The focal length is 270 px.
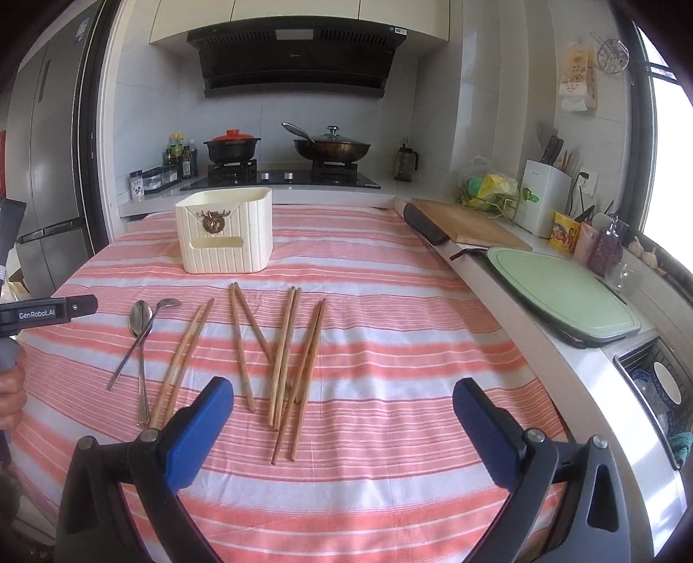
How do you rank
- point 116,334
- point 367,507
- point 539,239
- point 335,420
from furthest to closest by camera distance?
point 539,239 → point 116,334 → point 335,420 → point 367,507

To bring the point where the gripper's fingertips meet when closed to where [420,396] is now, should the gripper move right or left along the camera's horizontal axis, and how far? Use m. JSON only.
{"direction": "right", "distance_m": 0.080}

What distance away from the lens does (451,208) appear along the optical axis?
66.4cm

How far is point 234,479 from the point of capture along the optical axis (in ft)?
0.53

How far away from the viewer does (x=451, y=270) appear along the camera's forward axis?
504 millimetres

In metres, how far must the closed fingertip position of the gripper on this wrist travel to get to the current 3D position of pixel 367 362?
0.16

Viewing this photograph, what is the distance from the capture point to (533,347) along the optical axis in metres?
0.27

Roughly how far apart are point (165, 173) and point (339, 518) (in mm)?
1258

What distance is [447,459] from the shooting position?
0.625 feet

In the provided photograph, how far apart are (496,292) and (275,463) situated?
14.21 inches

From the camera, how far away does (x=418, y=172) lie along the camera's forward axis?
3.705 feet

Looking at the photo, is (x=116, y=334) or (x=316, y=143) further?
(x=316, y=143)

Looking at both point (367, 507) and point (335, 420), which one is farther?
point (335, 420)

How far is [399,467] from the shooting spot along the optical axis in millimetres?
185

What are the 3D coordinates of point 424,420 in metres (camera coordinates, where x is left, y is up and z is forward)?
(-0.079, -0.115, 0.227)

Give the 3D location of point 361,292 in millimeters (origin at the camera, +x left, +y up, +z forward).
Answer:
(-31, 10, 406)

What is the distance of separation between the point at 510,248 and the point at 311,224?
47.9 cm

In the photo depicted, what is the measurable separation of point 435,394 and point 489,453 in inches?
7.59

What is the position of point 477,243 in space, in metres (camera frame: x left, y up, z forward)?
(-0.269, 0.110, 0.469)

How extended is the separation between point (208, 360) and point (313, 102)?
131.5 cm

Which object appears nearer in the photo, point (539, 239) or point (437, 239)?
point (437, 239)

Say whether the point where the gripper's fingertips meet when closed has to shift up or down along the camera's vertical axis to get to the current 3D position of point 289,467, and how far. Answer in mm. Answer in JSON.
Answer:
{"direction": "down", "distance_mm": 98}

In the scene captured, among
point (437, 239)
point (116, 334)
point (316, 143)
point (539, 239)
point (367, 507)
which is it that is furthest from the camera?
point (316, 143)

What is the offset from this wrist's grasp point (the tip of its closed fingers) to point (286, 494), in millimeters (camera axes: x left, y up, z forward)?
(43, -111, 30)

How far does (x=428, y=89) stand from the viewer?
907 millimetres

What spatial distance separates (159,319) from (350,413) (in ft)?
0.94

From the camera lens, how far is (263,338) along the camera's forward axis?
305mm
